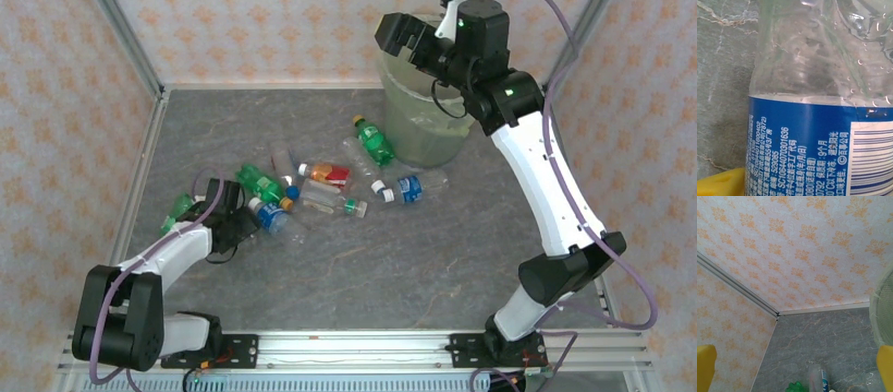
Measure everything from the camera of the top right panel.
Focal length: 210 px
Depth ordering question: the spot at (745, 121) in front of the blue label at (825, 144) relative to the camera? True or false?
false
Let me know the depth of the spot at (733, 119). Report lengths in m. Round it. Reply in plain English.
The depth of the spot at (733, 119) is 0.10 metres.
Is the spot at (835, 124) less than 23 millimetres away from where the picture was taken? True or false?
false
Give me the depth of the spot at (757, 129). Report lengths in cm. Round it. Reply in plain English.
In this image, the depth of the spot at (757, 129) is roughly 7 centimetres.
